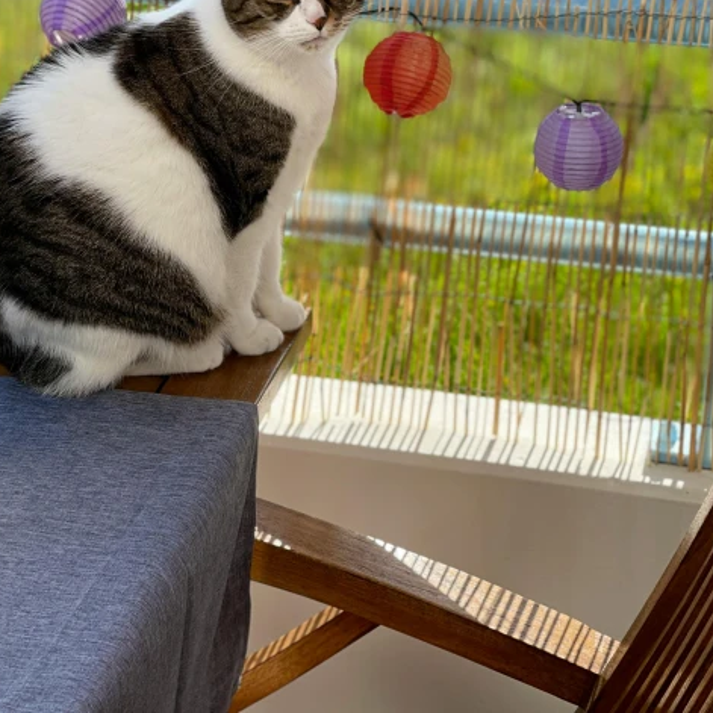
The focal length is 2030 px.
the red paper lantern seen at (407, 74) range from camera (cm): 164
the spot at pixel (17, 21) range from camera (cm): 193
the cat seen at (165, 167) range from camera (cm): 155
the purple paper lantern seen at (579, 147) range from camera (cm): 163
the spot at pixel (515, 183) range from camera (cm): 188
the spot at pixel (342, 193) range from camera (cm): 187
